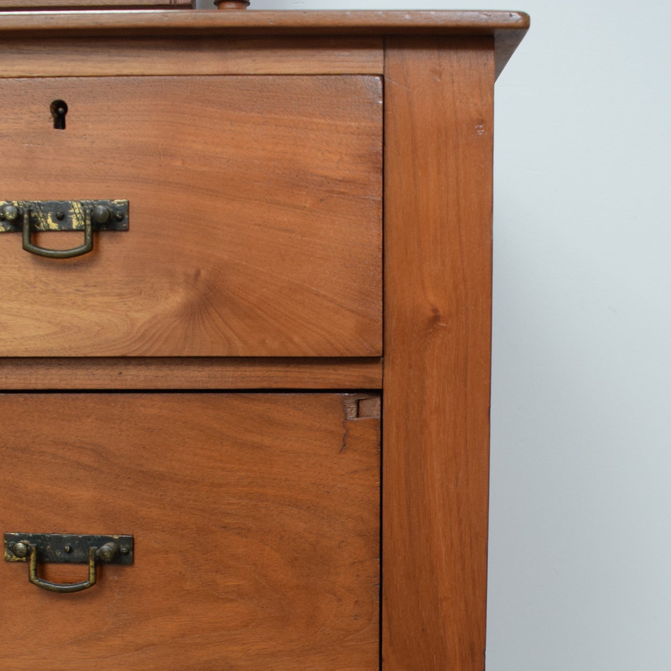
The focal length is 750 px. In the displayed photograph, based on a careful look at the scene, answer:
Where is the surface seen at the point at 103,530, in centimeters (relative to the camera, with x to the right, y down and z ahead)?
(-19, 16, 60)

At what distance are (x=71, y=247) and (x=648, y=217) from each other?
853 millimetres

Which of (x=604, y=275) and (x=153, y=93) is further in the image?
(x=604, y=275)

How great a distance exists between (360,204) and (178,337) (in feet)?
0.57

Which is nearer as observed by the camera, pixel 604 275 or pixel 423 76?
pixel 423 76

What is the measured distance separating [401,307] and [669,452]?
29.2 inches

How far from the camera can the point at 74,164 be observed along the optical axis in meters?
0.58

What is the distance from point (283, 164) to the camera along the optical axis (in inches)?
22.7

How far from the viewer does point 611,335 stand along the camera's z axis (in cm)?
113

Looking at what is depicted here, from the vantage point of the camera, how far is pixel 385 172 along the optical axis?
58 cm

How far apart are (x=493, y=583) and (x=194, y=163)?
33.8 inches

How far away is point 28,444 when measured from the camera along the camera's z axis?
23.4 inches

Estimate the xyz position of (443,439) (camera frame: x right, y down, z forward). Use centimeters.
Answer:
(8, 8, 59)

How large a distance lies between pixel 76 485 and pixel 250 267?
0.73 feet

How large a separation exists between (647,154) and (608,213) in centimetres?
10

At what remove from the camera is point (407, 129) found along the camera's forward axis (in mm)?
578

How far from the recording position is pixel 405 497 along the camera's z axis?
588 mm

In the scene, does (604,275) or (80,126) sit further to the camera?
(604,275)

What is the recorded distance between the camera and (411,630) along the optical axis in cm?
59

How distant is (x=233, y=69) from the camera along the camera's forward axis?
58 cm

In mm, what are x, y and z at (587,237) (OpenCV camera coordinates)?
(374, -146, 1116)
